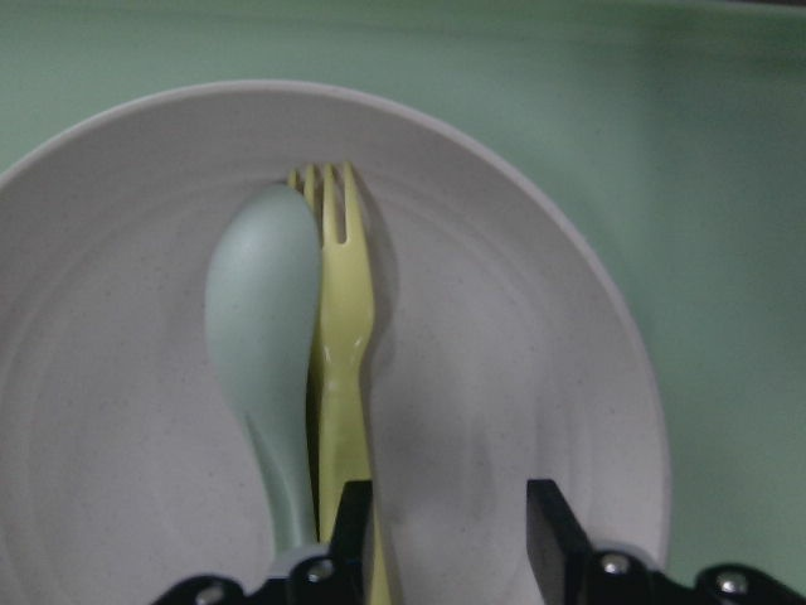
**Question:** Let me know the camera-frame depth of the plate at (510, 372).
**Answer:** The plate appears at a camera distance of 17.0 centimeters.

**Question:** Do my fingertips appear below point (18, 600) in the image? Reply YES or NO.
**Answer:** NO.

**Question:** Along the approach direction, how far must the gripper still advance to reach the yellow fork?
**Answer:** The forward offset of the yellow fork from the gripper's fingertips along the tool axis is 0.8 centimeters.

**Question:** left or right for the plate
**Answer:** To bring the tool in line with the plate, nudge it right.

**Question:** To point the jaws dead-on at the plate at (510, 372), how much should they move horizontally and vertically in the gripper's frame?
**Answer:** In the end effector's frame, pointing the fingers straight at the plate at (510, 372) calls for a shift of 1.8 centimeters right and 3.7 centimeters up.

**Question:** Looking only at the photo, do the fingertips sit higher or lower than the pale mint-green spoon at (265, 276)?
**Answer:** In the photo, the fingertips appear lower than the pale mint-green spoon at (265, 276).

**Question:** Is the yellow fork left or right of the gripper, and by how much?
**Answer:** The left/right displacement of the yellow fork relative to the tool tip is 2.8 centimeters left.

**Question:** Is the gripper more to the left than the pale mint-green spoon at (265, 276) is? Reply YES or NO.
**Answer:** NO

